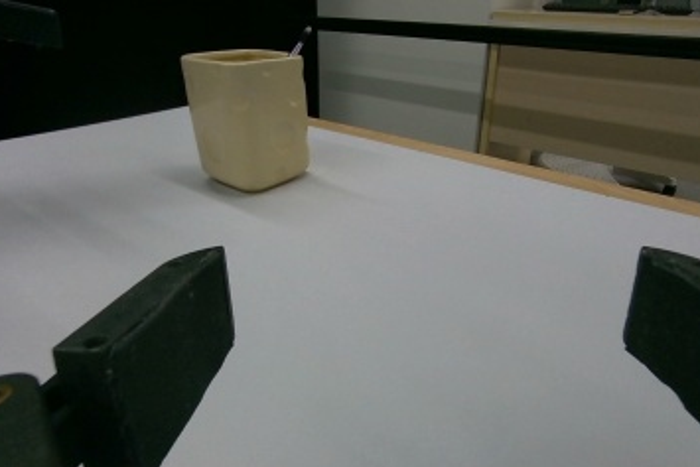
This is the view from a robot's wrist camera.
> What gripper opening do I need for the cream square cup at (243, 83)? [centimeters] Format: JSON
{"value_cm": 9.7}
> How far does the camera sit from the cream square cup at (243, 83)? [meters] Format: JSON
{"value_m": 0.331}
